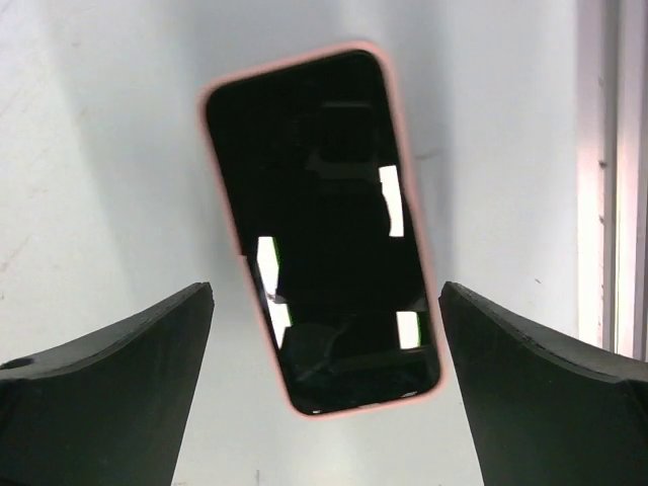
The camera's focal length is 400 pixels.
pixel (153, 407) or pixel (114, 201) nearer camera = pixel (153, 407)
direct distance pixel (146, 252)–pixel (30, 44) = 3.6 in
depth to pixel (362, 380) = 7.3 in
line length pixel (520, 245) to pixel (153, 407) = 6.1 in
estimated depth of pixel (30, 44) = 6.0 in
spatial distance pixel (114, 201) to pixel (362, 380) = 5.3 in
